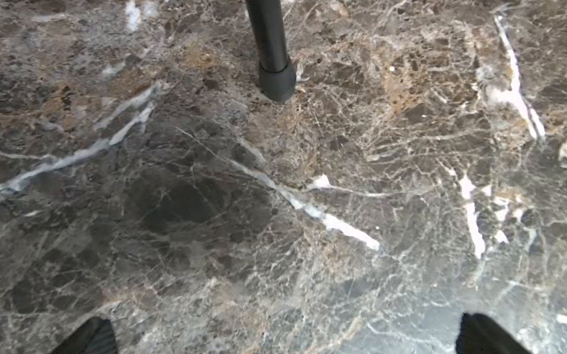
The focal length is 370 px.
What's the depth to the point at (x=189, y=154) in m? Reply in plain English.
In this image, the depth of the point at (x=189, y=154) is roughly 0.184 meters.
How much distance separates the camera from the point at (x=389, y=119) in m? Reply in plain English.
Along the camera's viewing axis, the point at (x=389, y=119) is 0.198 meters out.
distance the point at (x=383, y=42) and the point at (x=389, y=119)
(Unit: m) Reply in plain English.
The vector from the point at (x=383, y=42) to the point at (x=389, y=119) has a length of 0.042 meters.
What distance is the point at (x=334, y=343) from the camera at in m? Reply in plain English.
The distance between the lens and the point at (x=334, y=343) is 0.187 meters.
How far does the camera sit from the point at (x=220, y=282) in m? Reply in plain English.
The estimated depth of the point at (x=220, y=282) from the camera is 0.182 meters.
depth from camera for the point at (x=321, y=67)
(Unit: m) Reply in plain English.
The image puts the point at (x=321, y=67) at a depth of 0.195 meters.
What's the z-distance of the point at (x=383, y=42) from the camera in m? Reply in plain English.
The camera is separated from the point at (x=383, y=42) by 0.200 meters.
